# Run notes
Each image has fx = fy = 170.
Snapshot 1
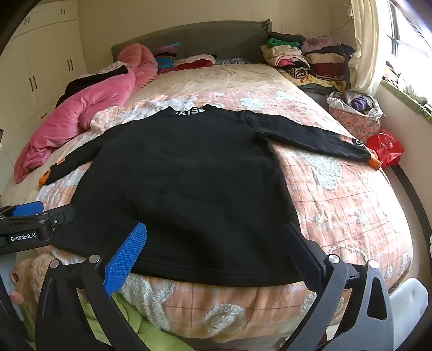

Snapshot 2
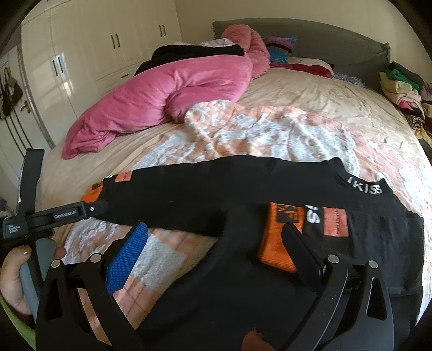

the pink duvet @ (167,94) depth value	48.6 cm.
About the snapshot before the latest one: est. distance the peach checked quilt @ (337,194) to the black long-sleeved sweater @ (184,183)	26.8 cm.
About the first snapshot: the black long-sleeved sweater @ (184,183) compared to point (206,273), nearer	Point (206,273).
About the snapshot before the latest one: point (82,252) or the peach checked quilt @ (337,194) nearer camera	Point (82,252).
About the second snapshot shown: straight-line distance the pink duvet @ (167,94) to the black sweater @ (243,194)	43.5 cm.
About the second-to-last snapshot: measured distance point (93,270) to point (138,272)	16.0 cm.
